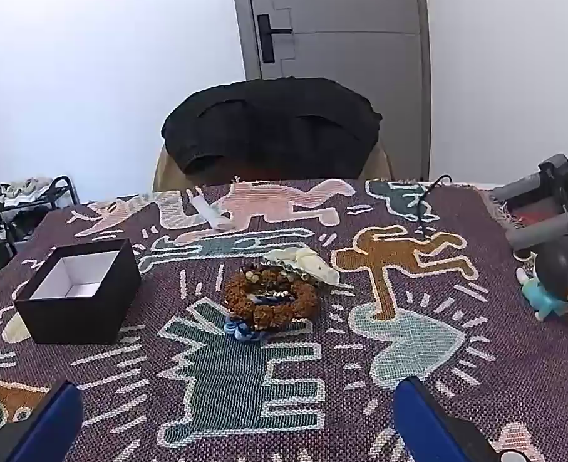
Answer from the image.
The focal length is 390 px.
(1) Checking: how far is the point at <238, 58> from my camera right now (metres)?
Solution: 1.681 metres
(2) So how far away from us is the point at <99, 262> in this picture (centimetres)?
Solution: 43.3 centimetres
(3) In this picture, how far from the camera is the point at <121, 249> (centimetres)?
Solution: 40.0 centimetres
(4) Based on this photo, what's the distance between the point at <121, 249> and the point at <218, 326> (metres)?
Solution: 0.141 metres
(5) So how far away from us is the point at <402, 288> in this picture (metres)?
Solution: 0.403 metres
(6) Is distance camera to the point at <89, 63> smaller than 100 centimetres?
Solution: no
